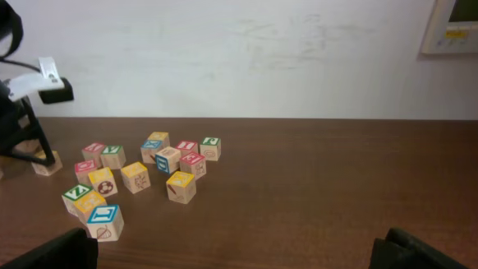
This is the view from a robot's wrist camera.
Would the yellow-faced cube seen at <135, 177> have to move leftward in the picture to reach its centre? no
Suppose the picture is rotated 270 degrees clockwise. Is the yellow-faced cube seen at <135, 177> then in the top or bottom half? bottom
